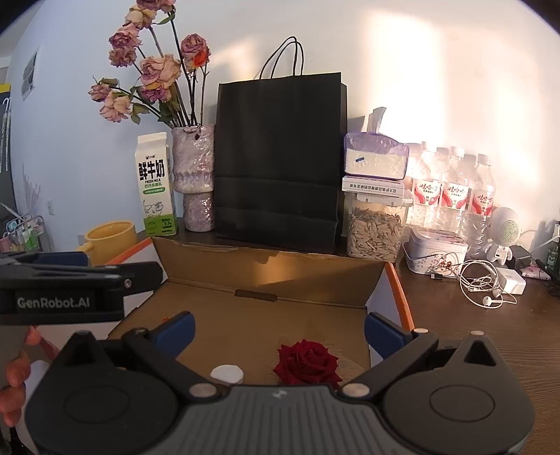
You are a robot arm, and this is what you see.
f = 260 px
Query: Does the rose @ 307,364 fall at a range of less than 4 inches from the camera?
[A] Yes [B] No
Result: B
Query: From the camera, how far is the spot at pixel 205,207?
[A] 45 inches [B] 22 inches
Result: B
Query: Which is the more distant of the box @ 266,277 and the spot at pixel 242,364?
[A] the spot at pixel 242,364 [B] the box @ 266,277
Result: B
Query: Estimate depth: the spot at pixel 449,335.
[A] 10 inches [B] 44 inches [C] 21 inches
Result: A
Query: At what distance from the camera does the spot at pixel 420,105 appear?
[A] 16 inches [B] 55 inches [C] 9 inches [D] 30 inches
Result: A
Query: how far the spot at pixel 59,278 from the box @ 266,277
[A] 10 inches [B] 5 inches
Result: A
Query: How far off is the spot at pixel 154,173 from whoever took this picture?
[A] 11 inches [B] 20 inches [C] 36 inches
Result: B
